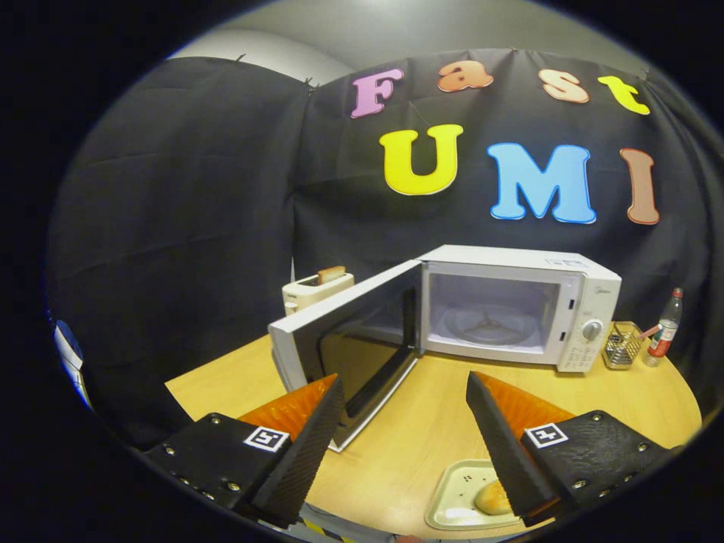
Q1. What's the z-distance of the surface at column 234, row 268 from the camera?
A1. roughly 873 millimeters

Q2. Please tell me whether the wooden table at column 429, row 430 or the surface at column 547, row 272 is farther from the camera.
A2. the surface at column 547, row 272

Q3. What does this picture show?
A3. A fisheye view past two gripper fingers shows a wooden table with an open white microwave, a toaster, a tray of food, a wire basket and a bottle, in front of a black curtain with colourful letters.

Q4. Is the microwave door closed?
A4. No, it is open.

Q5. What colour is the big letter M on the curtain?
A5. Blue

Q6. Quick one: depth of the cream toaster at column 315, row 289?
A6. roughly 594 millimeters

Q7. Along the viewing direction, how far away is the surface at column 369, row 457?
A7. roughly 246 millimeters

